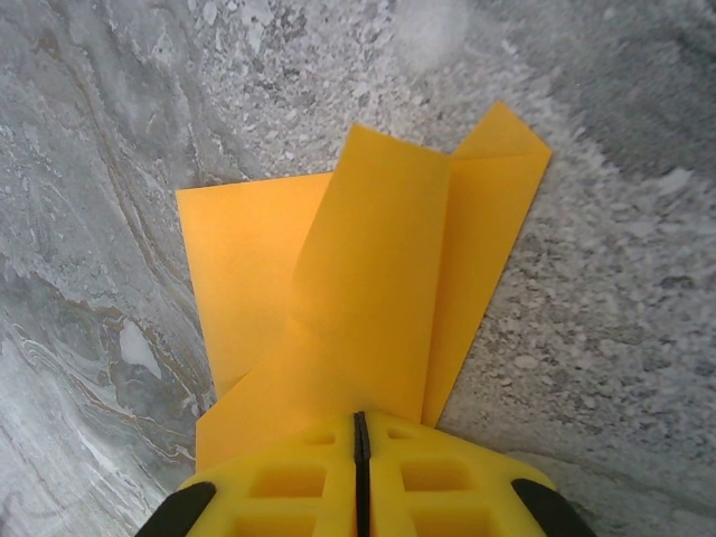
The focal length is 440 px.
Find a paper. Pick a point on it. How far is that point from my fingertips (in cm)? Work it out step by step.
Where the fingertips would meet: at (364, 434), depth: about 9.3 cm
Paper: at (344, 284), depth: about 8.3 cm
Forward = object depth - fingertip depth = 8.3 - 9.3 = -1.0 cm
Right of the fingertips: about -0.4 cm
Down from the fingertips: about -3.2 cm
Total distance = sqrt(forward^2 + right^2 + down^2) = sqrt((-1.0)^2 + (-0.4)^2 + (-3.2)^2) = 3.4 cm
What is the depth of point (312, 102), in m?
0.079
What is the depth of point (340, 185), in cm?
7.8
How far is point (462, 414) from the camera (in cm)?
8.0
